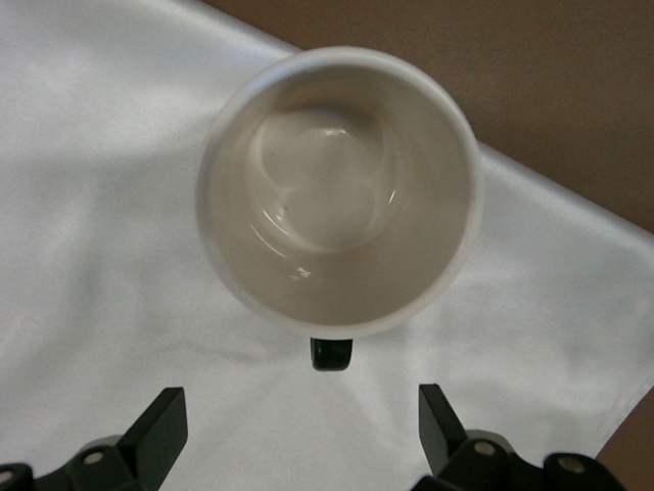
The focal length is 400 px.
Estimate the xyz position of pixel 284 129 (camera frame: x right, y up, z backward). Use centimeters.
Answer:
(-2.3, 5.9, -19.8)

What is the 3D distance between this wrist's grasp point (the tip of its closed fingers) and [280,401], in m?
0.087

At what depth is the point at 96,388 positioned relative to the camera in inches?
9.04

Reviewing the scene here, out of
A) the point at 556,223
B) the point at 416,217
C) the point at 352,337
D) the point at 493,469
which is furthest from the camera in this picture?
the point at 556,223

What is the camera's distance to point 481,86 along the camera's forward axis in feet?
0.670

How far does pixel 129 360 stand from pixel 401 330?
159 millimetres

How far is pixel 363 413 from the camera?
0.248 meters

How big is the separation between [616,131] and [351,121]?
0.488ft

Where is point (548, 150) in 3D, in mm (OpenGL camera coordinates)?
(120, 53, -216)

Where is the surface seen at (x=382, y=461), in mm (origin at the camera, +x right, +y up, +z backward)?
(35, -141, -259)

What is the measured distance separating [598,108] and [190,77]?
0.702 ft

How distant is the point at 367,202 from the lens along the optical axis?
0.211 meters

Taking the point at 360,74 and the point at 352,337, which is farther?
the point at 360,74

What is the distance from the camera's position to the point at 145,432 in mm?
116

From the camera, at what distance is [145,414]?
125 mm

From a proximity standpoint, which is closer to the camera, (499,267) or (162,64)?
(162,64)

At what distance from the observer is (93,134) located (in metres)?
0.194

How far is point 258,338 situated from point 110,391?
0.093 metres

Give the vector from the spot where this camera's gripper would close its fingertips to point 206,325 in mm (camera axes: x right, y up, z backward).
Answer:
(-59, 15, -61)

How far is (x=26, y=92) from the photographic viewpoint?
0.612 feet

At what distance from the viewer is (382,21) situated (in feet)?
0.632

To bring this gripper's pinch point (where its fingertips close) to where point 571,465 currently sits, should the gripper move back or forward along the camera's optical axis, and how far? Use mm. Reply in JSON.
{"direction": "back", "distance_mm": 70}

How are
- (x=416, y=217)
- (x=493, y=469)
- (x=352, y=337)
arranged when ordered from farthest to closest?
(x=416, y=217)
(x=352, y=337)
(x=493, y=469)

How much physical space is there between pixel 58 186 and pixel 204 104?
86 millimetres

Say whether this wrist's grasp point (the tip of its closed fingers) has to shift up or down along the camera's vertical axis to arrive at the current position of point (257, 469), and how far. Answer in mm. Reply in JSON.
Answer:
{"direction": "down", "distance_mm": 83}

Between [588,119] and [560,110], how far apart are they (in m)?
0.017

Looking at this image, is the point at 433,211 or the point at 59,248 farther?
the point at 59,248
